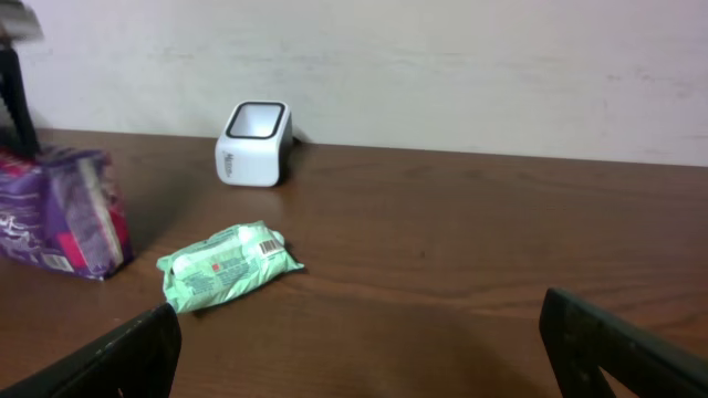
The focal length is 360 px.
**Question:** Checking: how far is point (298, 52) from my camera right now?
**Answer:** 55.3 cm

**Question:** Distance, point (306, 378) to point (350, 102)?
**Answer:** 43.0 cm

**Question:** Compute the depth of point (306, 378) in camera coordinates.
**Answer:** 25.8 cm

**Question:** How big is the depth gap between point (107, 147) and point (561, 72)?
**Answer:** 11.2 cm

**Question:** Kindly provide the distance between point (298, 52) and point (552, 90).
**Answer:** 38.4 cm

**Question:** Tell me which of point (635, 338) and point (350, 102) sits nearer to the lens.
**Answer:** point (635, 338)

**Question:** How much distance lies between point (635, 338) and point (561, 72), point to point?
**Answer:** 54.6 cm

